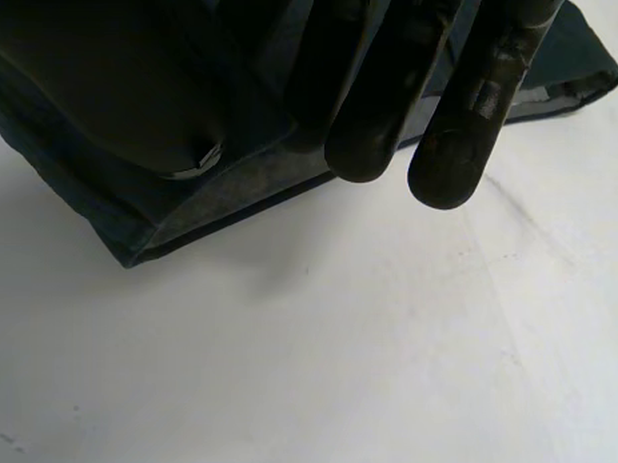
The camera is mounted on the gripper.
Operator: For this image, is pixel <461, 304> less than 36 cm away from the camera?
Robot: yes
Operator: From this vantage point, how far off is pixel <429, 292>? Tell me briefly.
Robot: Roughly 22.7 cm from the viewpoint.
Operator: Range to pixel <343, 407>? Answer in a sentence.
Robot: The camera is 19.0 cm from pixel <343, 407>.
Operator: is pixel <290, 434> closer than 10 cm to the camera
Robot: no
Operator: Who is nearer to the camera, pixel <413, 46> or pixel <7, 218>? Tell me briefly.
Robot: Pixel <413, 46>.
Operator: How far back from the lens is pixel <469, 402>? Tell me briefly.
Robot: 22.3 cm, roughly.
